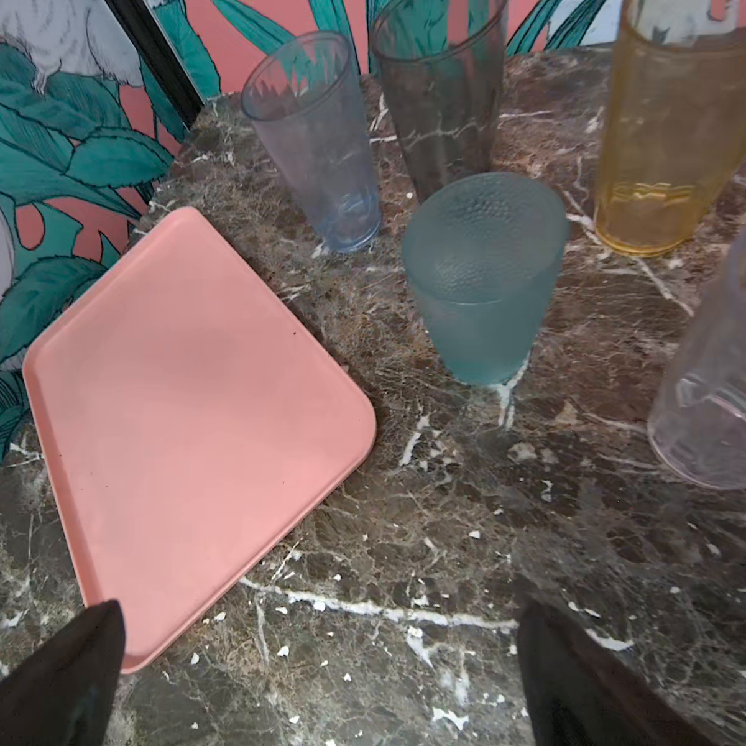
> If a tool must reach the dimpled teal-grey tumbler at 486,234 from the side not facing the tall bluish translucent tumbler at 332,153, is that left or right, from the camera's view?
Right
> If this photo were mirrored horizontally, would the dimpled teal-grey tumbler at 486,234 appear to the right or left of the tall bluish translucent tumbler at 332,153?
Left
